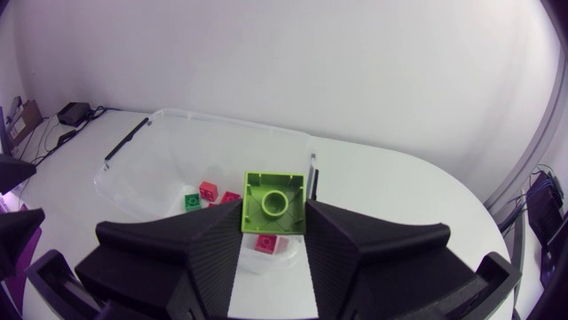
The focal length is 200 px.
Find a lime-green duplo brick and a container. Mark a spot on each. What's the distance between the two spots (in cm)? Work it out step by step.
Lime-green duplo brick: at (275, 189), depth ≈ 10.7 cm
Container: at (188, 148), depth ≈ 34.7 cm
Offset in the image plane ≈ 16.2 cm
Depth offset = 34.7 − 10.7 = 24.0 cm
Distance = √(offset in the image plane² + depth offset²) = √(16.2² + 24.0²) = 29.0 cm
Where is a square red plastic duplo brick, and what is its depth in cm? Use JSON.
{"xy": [208, 188], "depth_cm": 37.5}
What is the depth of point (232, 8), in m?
0.385
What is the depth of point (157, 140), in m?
0.315
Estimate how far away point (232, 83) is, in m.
0.525
